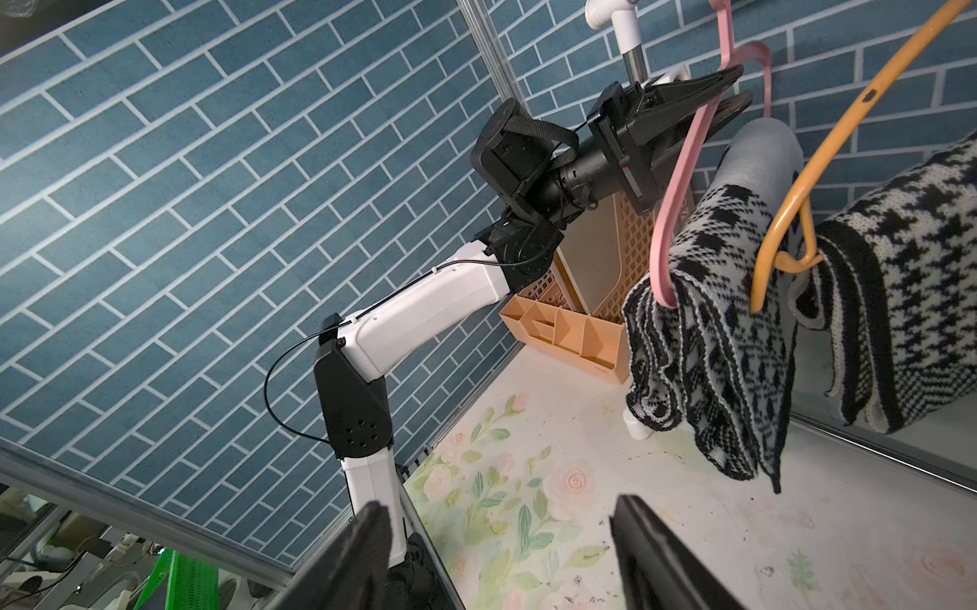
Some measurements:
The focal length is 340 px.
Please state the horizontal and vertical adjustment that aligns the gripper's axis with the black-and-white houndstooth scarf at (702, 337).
Right by 132 mm, down by 22 mm
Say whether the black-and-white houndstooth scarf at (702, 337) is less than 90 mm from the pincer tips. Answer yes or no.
No
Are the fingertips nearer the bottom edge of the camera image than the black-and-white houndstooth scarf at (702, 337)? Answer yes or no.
Yes
